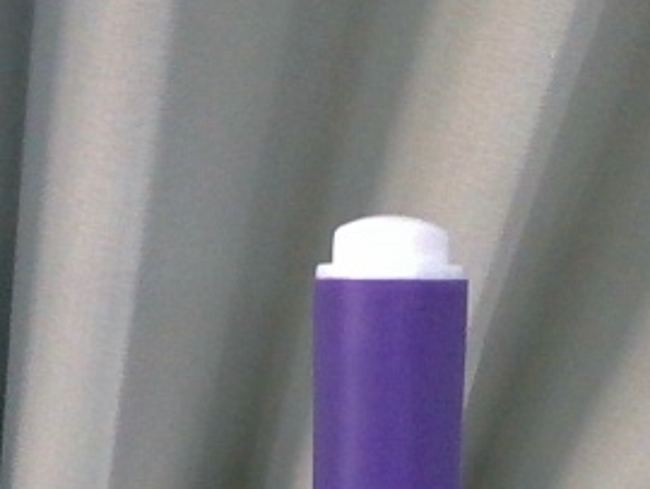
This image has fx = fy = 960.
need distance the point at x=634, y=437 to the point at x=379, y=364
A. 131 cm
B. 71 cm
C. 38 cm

C

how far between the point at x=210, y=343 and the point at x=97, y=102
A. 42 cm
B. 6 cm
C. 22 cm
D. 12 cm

D

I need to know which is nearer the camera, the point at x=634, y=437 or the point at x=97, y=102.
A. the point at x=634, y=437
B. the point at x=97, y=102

B

